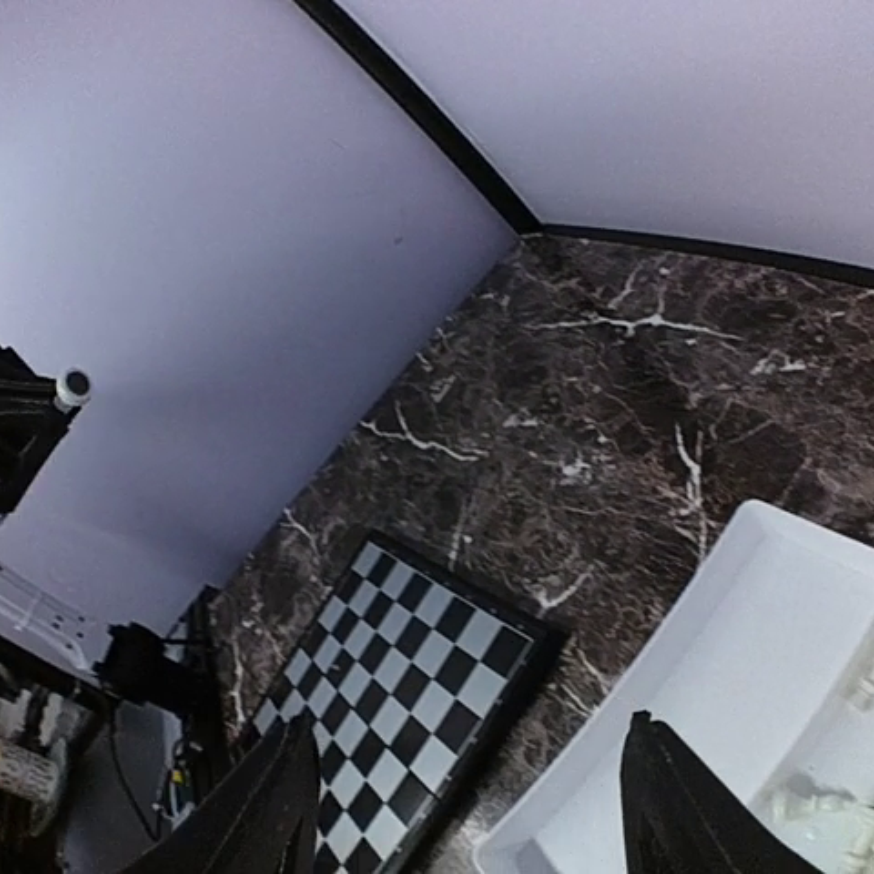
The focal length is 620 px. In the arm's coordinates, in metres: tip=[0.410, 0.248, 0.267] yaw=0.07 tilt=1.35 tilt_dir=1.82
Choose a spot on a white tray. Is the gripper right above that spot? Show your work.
White tray: pixel (762, 647)
Going straight down, the gripper lands at: (800, 853)
Error right in the image: about 0.008 m, ignoring height (the point only appears left of the landing spot because of the viewpoint)
Error up in the image: about 0.117 m
Image right, in the arm's axes = (cos(yaw), sin(yaw)) = (cos(0.07), sin(0.07)) = (0.998, 0.070)
Image up, in the arm's axes = (-sin(yaw), cos(yaw)) = (-0.070, 0.998)
Move = error right * image right + error up * image up = 0.008 * (0.998, 0.070) + 0.117 * (-0.070, 0.998) = (0.000, 0.117) m
Target = tip + move = (0.410, 0.248) + (0.000, 0.117) = (0.410, 0.365) m
Distance to move = sqrt(0.000^2 + 0.117^2) = 0.117 m
Lined up (within 0.02 m)? 0.117 >= 0.02, so no
